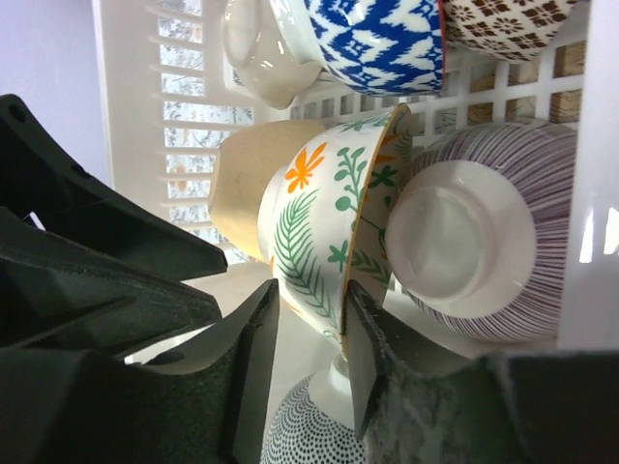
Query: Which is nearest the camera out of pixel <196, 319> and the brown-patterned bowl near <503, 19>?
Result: brown-patterned bowl near <503, 19>
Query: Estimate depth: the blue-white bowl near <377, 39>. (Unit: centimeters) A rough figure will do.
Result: 14
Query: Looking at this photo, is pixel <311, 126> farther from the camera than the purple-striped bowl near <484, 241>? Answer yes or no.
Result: yes
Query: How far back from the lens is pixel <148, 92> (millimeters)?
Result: 278
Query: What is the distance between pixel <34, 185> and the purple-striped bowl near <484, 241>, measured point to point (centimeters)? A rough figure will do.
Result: 19
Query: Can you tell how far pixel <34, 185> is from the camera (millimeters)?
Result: 165
